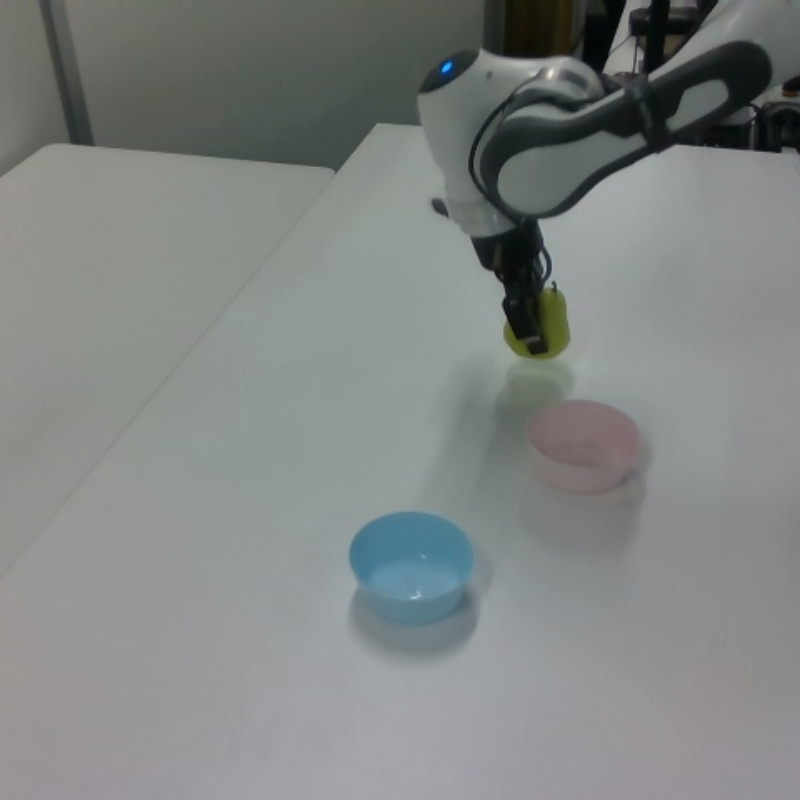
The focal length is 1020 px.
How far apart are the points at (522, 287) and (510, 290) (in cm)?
1.3
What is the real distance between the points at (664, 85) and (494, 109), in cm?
19.3
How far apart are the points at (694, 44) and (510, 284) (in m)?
0.341
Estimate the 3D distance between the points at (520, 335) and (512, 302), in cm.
5.0
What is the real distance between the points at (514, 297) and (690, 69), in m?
0.333
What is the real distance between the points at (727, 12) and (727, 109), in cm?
7.8
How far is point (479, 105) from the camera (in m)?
1.005
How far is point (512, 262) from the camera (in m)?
1.117
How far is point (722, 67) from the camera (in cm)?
84.2
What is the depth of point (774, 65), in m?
0.847
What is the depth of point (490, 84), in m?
0.997
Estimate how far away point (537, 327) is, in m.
1.160
